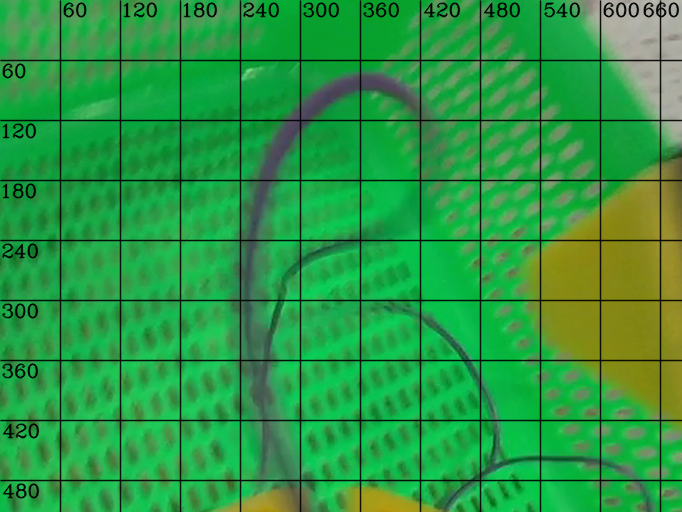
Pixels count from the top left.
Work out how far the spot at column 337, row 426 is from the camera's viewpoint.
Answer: It's roughly 22.3 cm from the lens.
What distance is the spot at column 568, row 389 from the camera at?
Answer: Close to 22.4 cm.
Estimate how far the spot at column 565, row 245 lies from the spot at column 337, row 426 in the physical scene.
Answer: 15.1 cm or so.
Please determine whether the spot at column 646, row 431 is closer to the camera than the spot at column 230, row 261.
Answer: yep
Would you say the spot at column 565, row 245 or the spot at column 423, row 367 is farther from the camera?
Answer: My answer is the spot at column 423, row 367.
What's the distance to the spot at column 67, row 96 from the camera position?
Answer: I'd estimate 24.2 cm.
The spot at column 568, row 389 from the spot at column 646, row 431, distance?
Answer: I'd say 3.0 cm.
